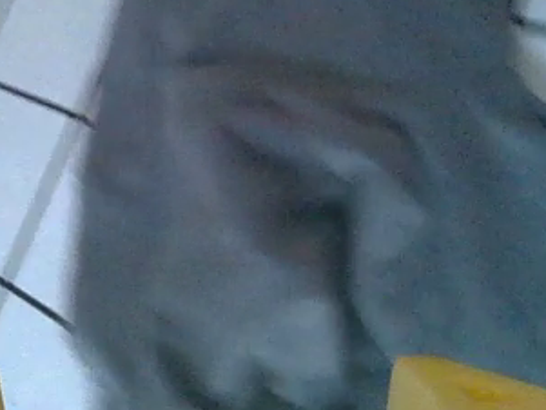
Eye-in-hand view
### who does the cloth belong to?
i can't tell from the photo who owns it.

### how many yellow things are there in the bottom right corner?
there's one yellow thing in that corner.

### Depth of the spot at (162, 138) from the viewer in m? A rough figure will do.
I'd estimate 0.36 m.

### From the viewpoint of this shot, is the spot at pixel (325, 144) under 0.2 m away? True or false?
false

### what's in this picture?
it's a blurry close-up of wrinkled greyish cloth on a white surface with dark lines, with a bit of something yellow poking in at the bottom right.

